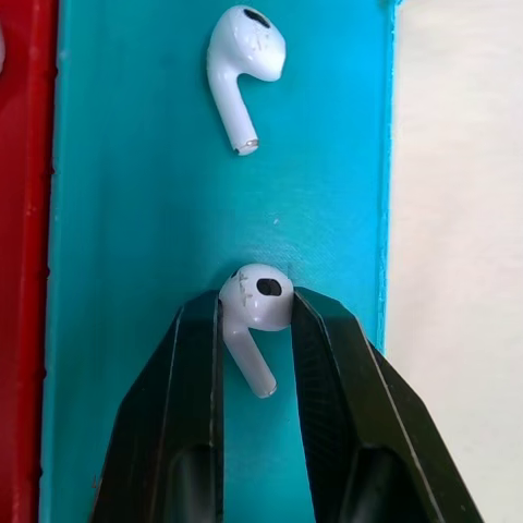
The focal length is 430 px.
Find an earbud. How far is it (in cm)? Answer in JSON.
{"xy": [253, 309], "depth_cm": 9.0}
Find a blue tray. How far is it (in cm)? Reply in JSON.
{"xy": [148, 196], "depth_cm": 10.2}
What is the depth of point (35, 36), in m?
0.092
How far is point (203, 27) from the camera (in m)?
0.103
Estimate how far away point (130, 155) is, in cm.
10.1
